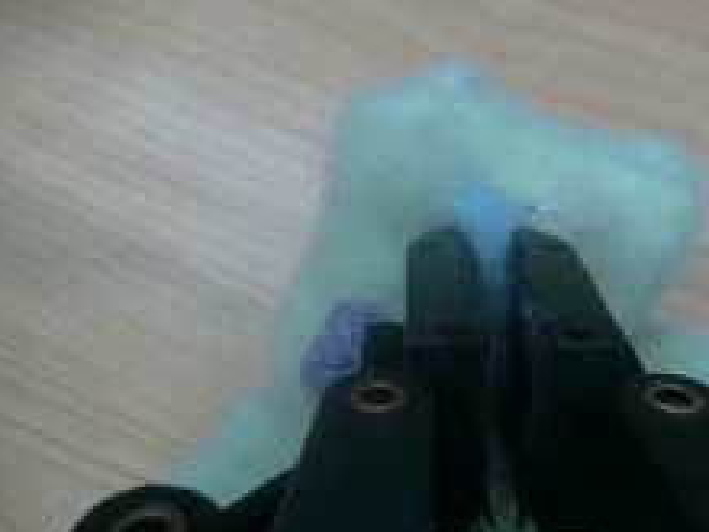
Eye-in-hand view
Q: What's the depth of the spot at (133, 398) in this frame in metres? Roughly is fine.
A: The camera is 0.16m from the spot at (133, 398).
Q: What's the depth of the spot at (233, 172) in this frame in metres? Roughly is fine.
A: The camera is 0.19m from the spot at (233, 172).
Q: What's the depth of the spot at (188, 311) in this frame in metres? Roughly is fine.
A: The camera is 0.17m from the spot at (188, 311).
Q: What's the depth of the spot at (607, 375) in this frame in metres? Roughly is fine.
A: The camera is 0.07m from the spot at (607, 375).
Q: What's the depth of the spot at (95, 88) in this frame in metres? Roughly is fine.
A: The camera is 0.21m from the spot at (95, 88).
Q: What's the depth of the spot at (314, 523) in this frame in metres? Roughly is fine.
A: The camera is 0.05m from the spot at (314, 523).
